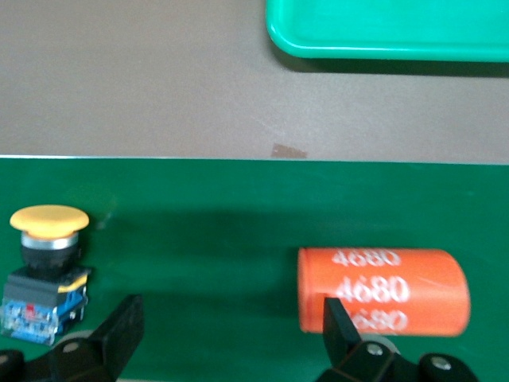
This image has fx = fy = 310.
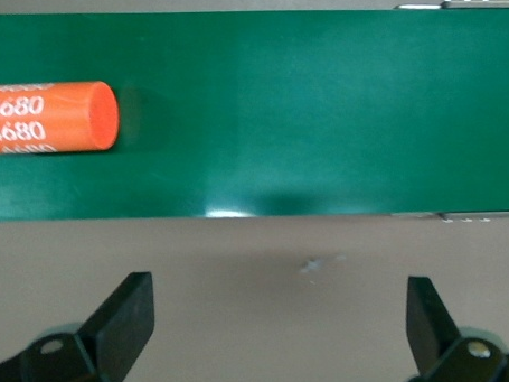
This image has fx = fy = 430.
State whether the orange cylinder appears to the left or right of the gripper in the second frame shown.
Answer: left
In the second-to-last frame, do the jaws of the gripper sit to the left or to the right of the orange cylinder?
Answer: left
